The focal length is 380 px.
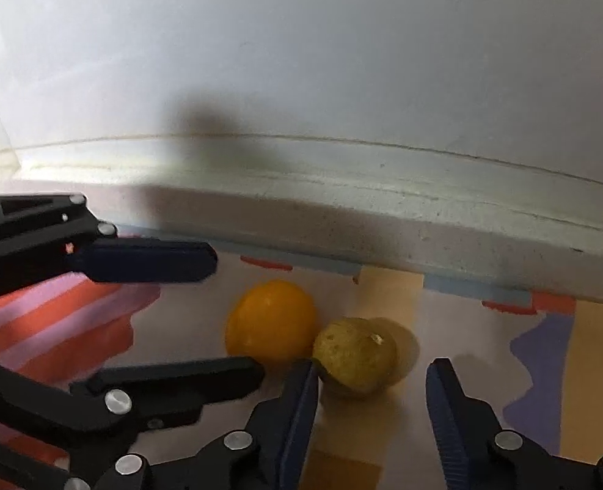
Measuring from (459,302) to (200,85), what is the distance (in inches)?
5.36

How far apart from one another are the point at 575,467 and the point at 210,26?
175 mm

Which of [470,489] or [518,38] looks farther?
[518,38]

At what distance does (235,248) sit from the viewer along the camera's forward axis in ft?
0.576

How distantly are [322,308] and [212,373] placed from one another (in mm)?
58

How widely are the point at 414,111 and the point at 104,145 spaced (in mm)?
173

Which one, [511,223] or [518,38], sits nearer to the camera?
[518,38]

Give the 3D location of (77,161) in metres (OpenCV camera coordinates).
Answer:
(-0.149, -0.055, 0.213)

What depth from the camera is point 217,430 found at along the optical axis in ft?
0.413

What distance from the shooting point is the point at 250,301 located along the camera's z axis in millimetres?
133

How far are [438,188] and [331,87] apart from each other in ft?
0.173

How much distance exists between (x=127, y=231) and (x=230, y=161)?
0.287 ft

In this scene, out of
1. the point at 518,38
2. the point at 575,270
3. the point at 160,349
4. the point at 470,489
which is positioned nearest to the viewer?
the point at 470,489

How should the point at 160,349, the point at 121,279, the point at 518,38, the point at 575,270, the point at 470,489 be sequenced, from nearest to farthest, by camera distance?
the point at 470,489
the point at 518,38
the point at 575,270
the point at 121,279
the point at 160,349

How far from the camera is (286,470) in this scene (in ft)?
0.234

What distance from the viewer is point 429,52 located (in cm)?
10.0

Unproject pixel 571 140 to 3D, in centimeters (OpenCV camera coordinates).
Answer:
(8.6, -3.7, 9.7)

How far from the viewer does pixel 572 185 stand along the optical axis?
10.6cm

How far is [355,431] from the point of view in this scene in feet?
0.384

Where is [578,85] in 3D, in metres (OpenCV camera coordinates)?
(0.080, -0.051, 0.084)

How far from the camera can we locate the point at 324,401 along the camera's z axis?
0.127 m

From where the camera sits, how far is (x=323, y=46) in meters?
0.113

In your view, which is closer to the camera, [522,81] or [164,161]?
[522,81]
